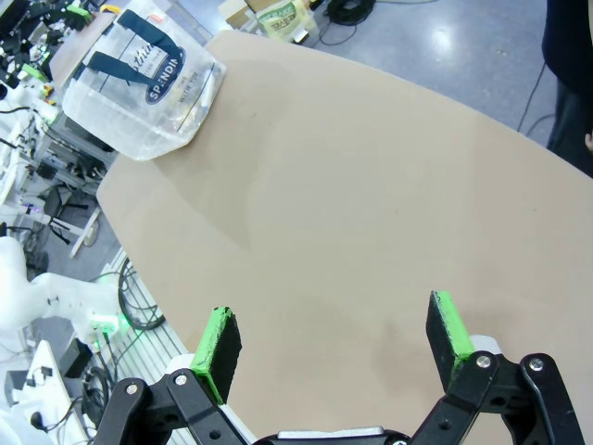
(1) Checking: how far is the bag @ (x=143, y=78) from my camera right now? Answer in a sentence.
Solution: The bag @ (x=143, y=78) sits about 58.5 cm away.
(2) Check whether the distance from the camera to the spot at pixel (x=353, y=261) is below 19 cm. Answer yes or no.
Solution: No
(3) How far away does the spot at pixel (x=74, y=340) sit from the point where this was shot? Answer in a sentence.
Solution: The camera is 83.6 cm from the spot at pixel (x=74, y=340).
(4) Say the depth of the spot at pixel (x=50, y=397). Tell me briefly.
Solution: 81.1 cm or so.
